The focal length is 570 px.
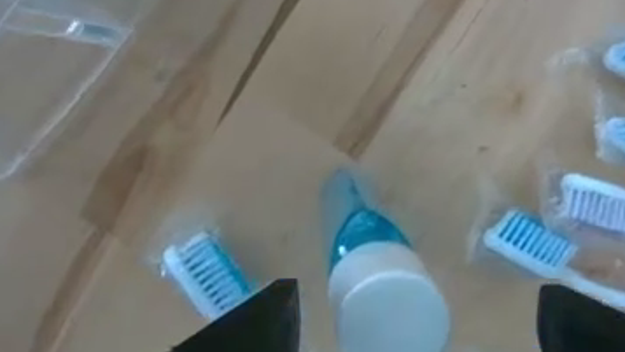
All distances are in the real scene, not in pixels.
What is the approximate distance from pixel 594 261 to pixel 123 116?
0.169m

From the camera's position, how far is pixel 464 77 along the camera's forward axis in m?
0.187

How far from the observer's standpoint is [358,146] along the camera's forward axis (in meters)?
0.190

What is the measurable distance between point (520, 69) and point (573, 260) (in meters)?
0.070

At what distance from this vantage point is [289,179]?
0.192m

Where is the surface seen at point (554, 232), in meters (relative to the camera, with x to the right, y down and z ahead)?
(0.085, 0.020, 0.190)

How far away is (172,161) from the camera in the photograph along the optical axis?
0.621 feet

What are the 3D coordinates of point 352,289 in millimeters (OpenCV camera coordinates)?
(8, 21, 104)

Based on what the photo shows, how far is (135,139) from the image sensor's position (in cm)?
18.8

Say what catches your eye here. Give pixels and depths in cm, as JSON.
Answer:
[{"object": "white cap", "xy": [382, 303], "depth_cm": 10.4}]

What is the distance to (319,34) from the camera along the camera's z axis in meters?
0.183

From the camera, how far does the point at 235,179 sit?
191mm

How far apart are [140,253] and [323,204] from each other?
63 millimetres

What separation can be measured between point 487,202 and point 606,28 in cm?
7.1

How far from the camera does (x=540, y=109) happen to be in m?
0.190
